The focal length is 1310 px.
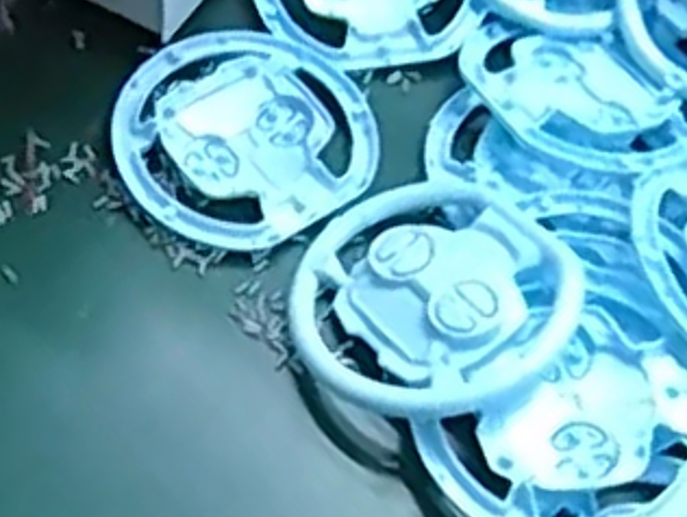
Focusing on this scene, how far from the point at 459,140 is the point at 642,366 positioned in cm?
12.9

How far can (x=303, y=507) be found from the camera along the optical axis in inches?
17.82

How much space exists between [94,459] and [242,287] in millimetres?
86

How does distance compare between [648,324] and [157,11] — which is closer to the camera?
[648,324]

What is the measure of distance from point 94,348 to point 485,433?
14.4cm

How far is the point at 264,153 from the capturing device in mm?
527

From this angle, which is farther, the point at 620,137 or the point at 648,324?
the point at 620,137

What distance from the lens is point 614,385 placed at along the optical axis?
471mm

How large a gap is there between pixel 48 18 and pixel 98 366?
0.168 metres

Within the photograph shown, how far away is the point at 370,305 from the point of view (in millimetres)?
488

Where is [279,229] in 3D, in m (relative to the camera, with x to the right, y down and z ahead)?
(-0.025, -0.011, 0.511)

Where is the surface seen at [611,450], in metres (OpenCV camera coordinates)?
(0.090, 0.064, 0.461)

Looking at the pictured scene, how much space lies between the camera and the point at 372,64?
565 millimetres

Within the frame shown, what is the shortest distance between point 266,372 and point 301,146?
3.92 inches

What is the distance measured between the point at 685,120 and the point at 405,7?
0.127m

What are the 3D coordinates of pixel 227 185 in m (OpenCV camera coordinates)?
(-0.046, -0.029, 0.520)

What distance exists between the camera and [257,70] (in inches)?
21.47

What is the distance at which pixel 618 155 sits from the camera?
1.718 ft

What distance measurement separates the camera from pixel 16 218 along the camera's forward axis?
19.93 inches

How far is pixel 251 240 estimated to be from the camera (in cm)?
50.8
